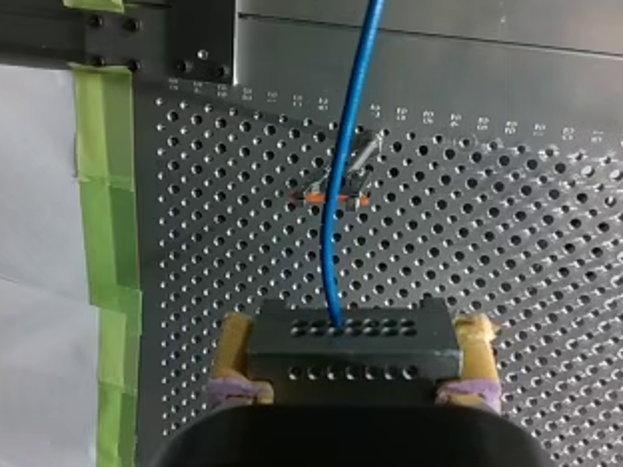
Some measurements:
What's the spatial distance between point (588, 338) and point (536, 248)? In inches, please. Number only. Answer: 3.5
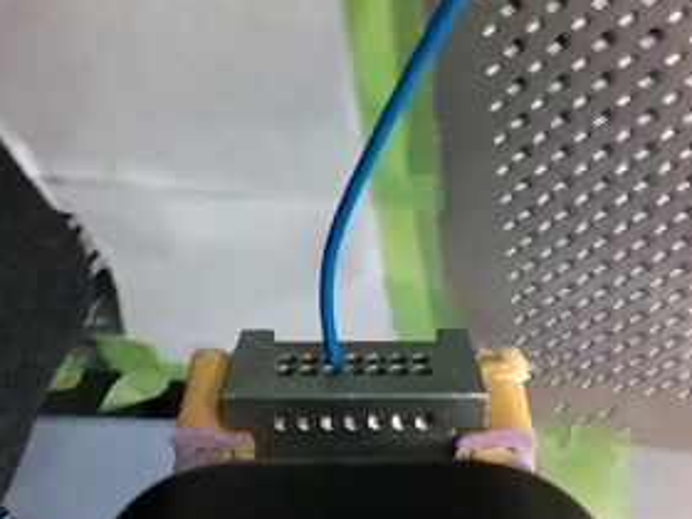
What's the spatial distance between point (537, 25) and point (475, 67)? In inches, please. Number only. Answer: 1.4
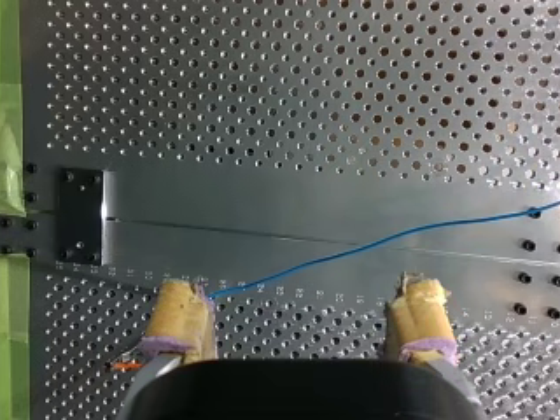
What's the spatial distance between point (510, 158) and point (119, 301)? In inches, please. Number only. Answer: 16.2
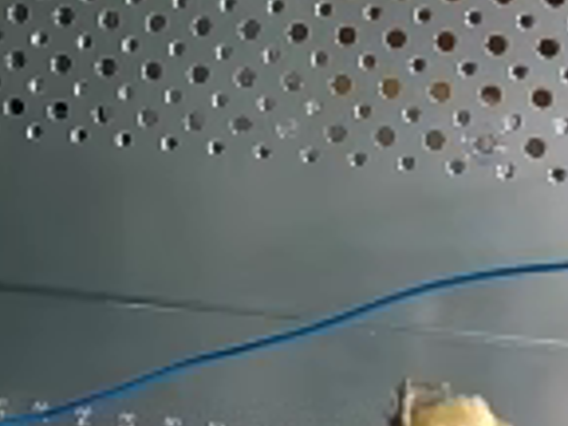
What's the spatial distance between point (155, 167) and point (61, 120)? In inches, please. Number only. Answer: 1.8
